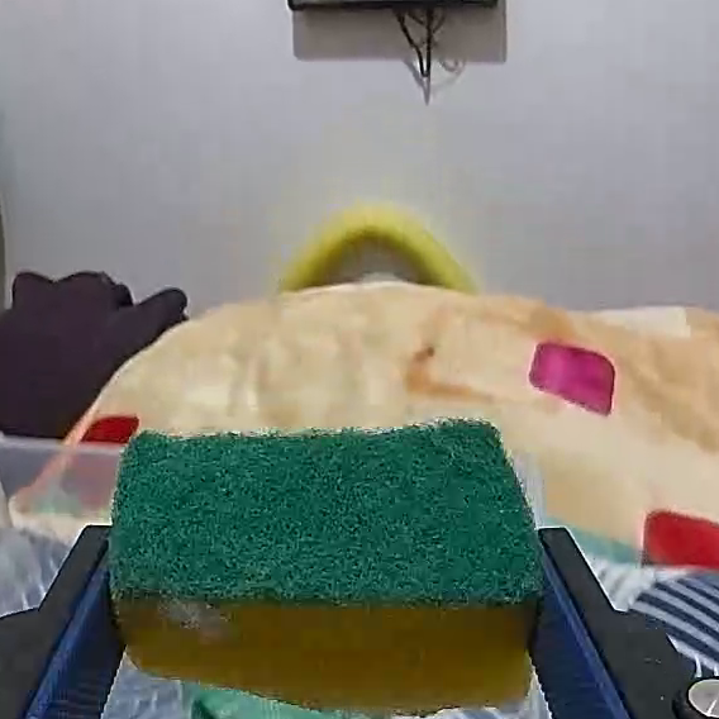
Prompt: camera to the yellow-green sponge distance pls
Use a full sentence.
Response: Looking through the camera, the yellow-green sponge is about 10.4cm away.

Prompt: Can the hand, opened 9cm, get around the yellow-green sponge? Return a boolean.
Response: true

